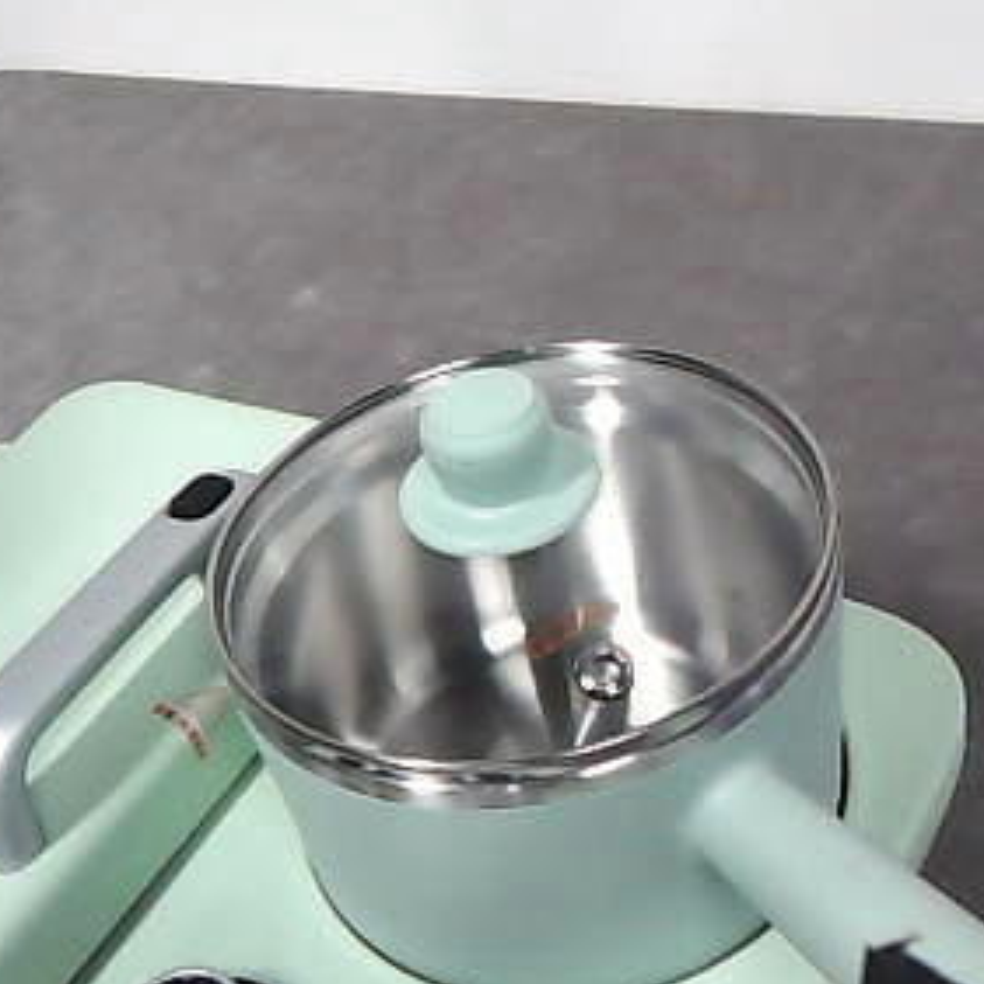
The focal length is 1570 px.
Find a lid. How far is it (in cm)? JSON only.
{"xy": [537, 562], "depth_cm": 37.8}
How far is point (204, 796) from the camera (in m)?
0.464
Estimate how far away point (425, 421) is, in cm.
36.3
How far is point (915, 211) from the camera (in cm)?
70.3
